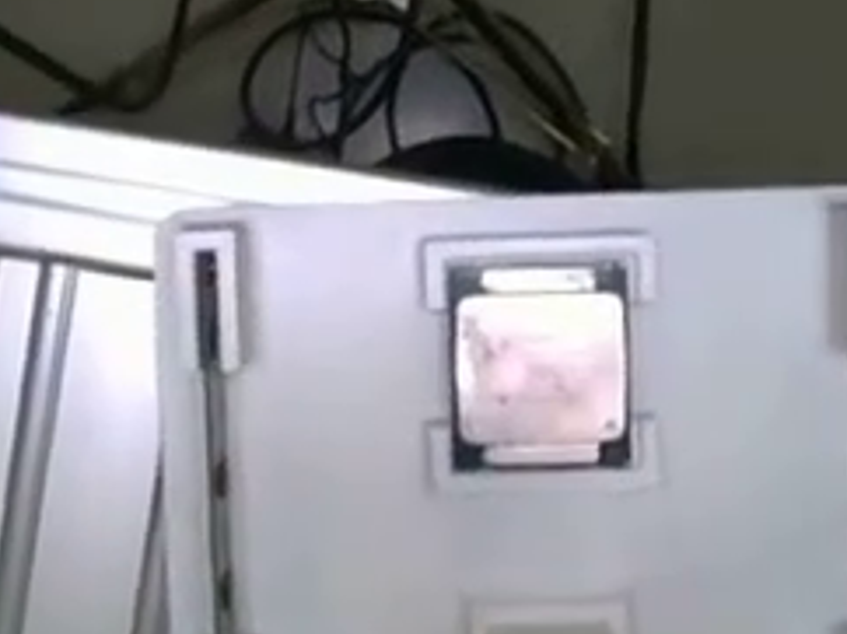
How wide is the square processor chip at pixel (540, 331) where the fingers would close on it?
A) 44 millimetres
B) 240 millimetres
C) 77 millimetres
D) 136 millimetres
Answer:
A)
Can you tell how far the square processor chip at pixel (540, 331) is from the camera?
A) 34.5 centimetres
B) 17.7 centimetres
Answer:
A)
